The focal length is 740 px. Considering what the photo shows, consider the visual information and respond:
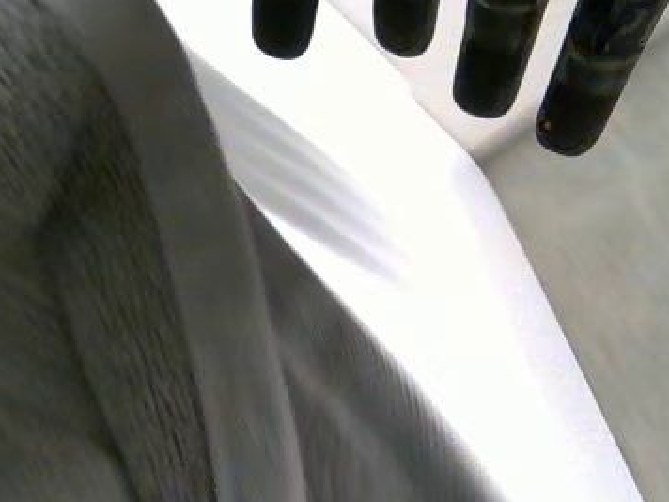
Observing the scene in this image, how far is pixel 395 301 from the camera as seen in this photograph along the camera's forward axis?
1.360 ft

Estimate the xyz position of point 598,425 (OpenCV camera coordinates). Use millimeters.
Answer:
(225, 150, 647)

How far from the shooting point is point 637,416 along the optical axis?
669 mm

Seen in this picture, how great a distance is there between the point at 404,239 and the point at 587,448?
0.748 ft

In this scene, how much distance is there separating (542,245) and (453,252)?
264 millimetres

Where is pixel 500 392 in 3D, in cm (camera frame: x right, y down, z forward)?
(10.4, 8.9, 47.5)

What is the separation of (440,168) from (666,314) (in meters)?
0.242

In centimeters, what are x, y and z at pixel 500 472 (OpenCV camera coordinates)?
(8.8, 11.8, 39.5)

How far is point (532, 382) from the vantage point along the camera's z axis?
55.1 centimetres

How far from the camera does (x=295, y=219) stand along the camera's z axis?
0.371 metres

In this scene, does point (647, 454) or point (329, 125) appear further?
point (647, 454)

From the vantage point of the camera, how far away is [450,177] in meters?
0.719

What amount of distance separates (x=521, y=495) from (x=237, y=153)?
9.32 inches

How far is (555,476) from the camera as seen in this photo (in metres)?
0.466

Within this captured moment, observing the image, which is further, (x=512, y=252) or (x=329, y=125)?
(x=512, y=252)

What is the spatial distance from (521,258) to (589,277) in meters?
0.067

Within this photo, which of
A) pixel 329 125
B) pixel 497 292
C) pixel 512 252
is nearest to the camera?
pixel 329 125

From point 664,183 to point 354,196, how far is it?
42.7cm

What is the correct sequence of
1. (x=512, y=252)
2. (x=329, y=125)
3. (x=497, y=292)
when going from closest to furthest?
1. (x=329, y=125)
2. (x=497, y=292)
3. (x=512, y=252)

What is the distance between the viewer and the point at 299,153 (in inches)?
16.73

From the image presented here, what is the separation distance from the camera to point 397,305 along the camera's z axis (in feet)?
1.363

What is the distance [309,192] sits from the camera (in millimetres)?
405

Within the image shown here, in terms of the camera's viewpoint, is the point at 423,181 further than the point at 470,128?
No
